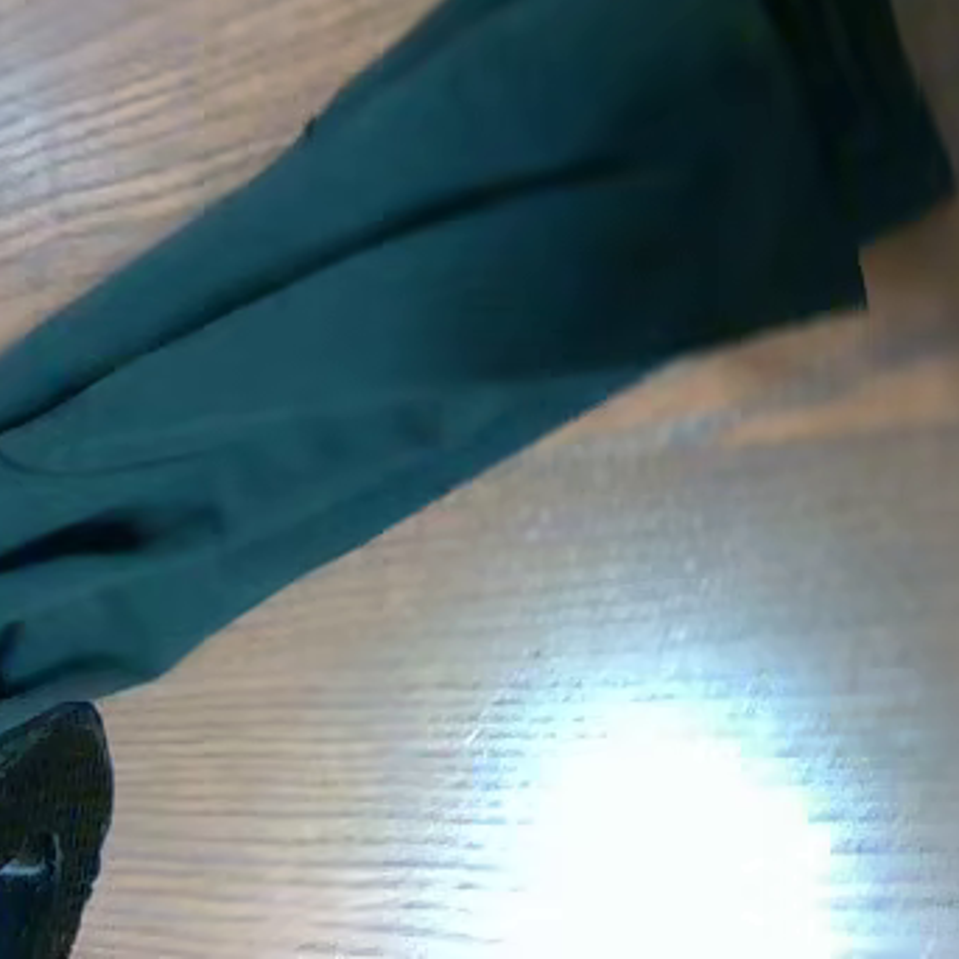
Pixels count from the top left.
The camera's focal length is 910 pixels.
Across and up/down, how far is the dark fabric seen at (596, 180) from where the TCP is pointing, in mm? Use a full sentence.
To face the dark fabric seen at (596, 180) head-on, the hand should translate 8 millimetres to the right and 44 millimetres up.

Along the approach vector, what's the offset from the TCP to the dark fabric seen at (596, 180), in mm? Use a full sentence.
Along the gripper's pointing direction, the dark fabric seen at (596, 180) lies ahead of the fingertips by 121 millimetres.

